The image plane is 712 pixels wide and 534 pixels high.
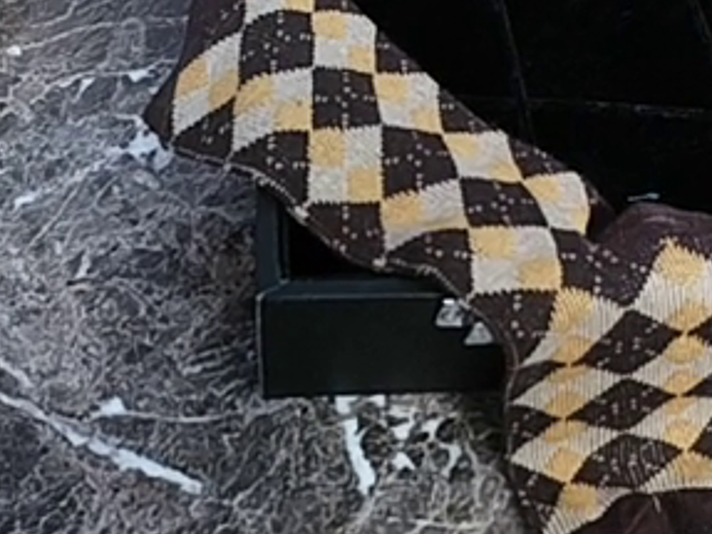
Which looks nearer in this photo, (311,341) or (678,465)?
(311,341)

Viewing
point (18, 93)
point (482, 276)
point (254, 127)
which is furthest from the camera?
point (18, 93)

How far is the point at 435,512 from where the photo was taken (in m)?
0.271

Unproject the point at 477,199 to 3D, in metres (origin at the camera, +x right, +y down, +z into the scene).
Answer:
(0.035, -0.019, 0.244)

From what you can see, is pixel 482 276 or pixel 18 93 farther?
pixel 18 93

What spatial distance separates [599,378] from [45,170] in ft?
0.727

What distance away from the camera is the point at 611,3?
32.3 cm

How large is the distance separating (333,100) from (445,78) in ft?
0.192

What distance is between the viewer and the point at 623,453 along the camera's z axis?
27.3 cm

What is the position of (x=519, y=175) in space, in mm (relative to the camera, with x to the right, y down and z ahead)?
(51, -29, 260)

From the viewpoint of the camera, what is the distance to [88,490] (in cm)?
26.4

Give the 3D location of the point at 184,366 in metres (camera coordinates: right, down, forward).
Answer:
(-0.059, 0.034, 0.288)

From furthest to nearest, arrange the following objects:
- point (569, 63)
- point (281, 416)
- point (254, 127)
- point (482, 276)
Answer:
point (569, 63) → point (281, 416) → point (254, 127) → point (482, 276)

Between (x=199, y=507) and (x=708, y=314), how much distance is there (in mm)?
169

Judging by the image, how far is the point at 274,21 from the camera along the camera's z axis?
0.259 m

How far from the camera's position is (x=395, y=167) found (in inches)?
9.83

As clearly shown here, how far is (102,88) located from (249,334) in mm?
129

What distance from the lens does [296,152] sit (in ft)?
0.780

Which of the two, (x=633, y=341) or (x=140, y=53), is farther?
(x=140, y=53)

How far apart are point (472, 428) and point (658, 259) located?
0.304 feet

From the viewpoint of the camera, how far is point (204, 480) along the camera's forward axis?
269 mm

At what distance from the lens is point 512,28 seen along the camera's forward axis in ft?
1.013

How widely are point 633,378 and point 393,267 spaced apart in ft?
0.280
